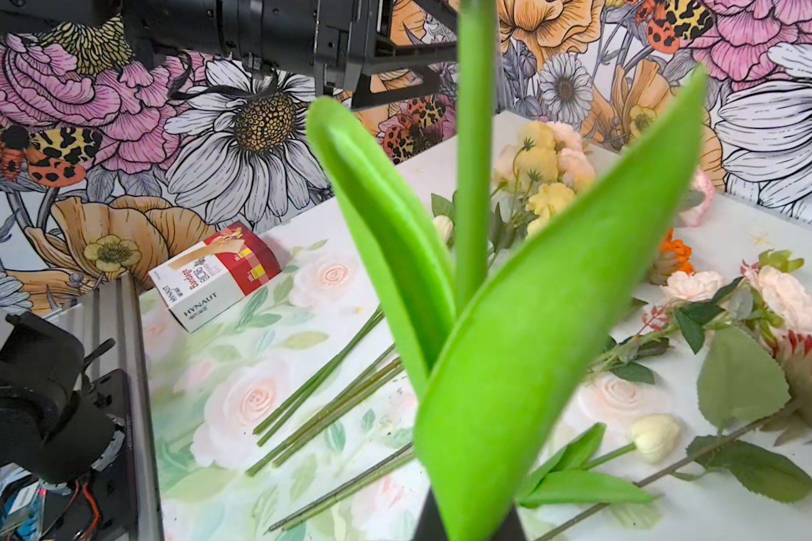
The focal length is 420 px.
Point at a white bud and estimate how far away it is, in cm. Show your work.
Pixel: (654, 432)
Endpoints: (637, 449), (677, 420)
Apparent size = √((677 − 637)² + (449 − 420)²) = 49 px
Physical size ≈ 4.1 cm
Distance = focal length × physical size / apparent size = 420 × 4.1 / 49 = 35.1 cm
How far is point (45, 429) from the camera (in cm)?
32.4
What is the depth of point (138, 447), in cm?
41.1
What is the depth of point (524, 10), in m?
0.752
